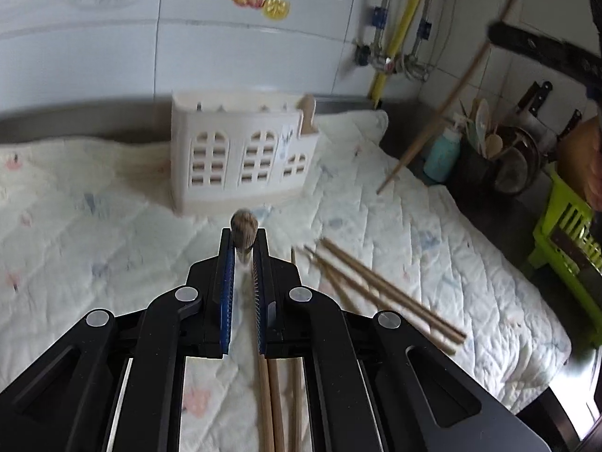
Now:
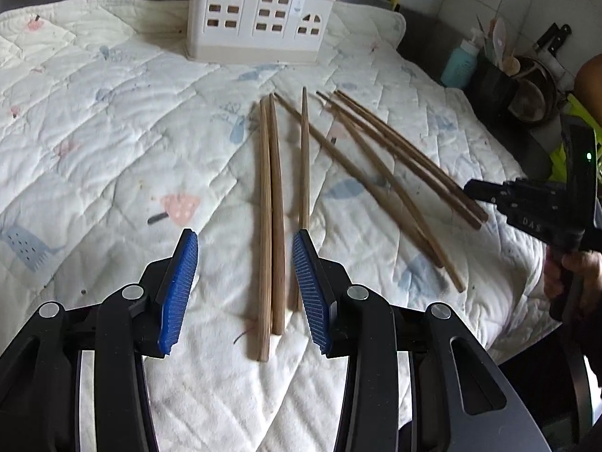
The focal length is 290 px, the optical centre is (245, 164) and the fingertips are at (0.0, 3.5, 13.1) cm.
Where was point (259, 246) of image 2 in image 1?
[263, 423]
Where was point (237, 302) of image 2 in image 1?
out of view
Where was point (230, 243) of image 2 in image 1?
[239, 425]
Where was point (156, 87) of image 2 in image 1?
[149, 261]
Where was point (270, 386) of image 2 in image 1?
out of view
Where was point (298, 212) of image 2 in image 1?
[292, 389]
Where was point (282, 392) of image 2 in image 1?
out of view
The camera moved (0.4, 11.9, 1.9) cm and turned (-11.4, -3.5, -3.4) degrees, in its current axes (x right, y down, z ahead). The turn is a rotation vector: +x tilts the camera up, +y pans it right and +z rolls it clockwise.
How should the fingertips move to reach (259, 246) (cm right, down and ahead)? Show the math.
In image 1: (263, 423)
Lens distortion: too large to triangulate
Depth by eye ≈ 17.6 cm
Right of the camera ≈ 0.9 cm
Down from the camera ≈ 5.2 cm
Offset = (right, down, depth) - fingertips = (0.9, 5.2, 17.6) - (0.0, 3.5, 13.1) = (0.9, 1.7, 4.5) cm
Is that point where the fingertips would close? no
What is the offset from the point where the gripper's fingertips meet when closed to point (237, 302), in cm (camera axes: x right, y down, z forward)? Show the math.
In image 1: out of view, so can't triangulate
Depth by eye ≈ 14.9 cm
Right of the camera ≈ -0.5 cm
Down from the camera ≈ 7.7 cm
Offset = (right, down, depth) - fingertips = (-0.5, 7.7, 14.9) - (0.0, 3.5, 13.1) = (-0.5, 4.2, 1.8) cm
Is that point where the fingertips would close? no
